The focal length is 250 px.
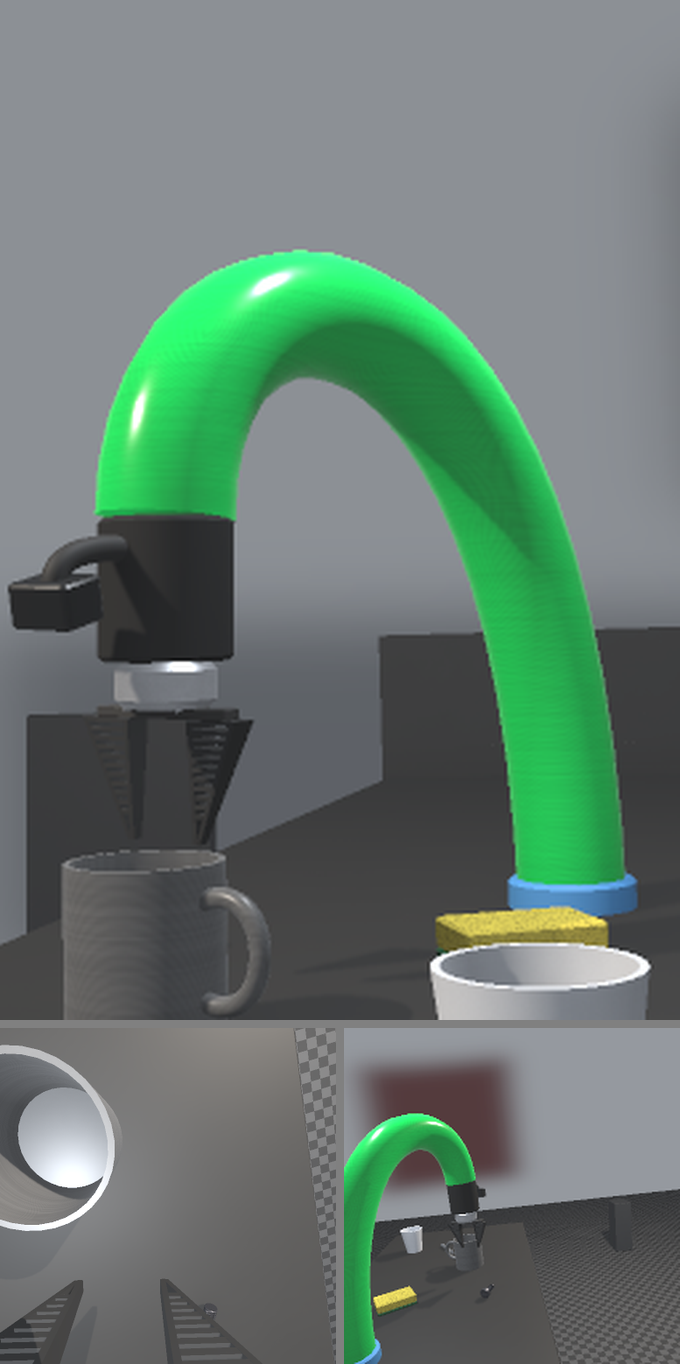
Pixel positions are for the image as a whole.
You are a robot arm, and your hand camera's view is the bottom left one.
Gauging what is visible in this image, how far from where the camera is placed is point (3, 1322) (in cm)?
21.3

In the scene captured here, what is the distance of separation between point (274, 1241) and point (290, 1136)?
9.2cm

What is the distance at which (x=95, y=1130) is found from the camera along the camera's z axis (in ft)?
0.591

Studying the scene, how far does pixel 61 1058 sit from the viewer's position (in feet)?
0.553

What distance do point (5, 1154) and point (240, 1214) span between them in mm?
183

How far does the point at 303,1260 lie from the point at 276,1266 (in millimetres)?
27

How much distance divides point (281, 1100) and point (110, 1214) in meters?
0.162

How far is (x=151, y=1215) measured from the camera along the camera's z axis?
207 millimetres

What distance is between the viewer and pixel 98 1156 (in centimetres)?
18.5

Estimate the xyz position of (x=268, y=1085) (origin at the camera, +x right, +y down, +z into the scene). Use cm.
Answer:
(7.6, -8.3, 19.4)

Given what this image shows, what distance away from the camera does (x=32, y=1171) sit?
0.179 meters

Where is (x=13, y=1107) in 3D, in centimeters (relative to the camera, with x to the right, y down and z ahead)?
(-10.0, -5.7, 15.4)

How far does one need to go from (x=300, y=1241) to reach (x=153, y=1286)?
139 mm

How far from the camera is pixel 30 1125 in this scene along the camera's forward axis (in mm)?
173

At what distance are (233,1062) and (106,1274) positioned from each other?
198 mm

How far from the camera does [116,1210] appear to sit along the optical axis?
0.202 meters

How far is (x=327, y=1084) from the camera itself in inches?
43.52

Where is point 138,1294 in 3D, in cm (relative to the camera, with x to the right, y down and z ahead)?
(-2.7, 9.0, 22.4)
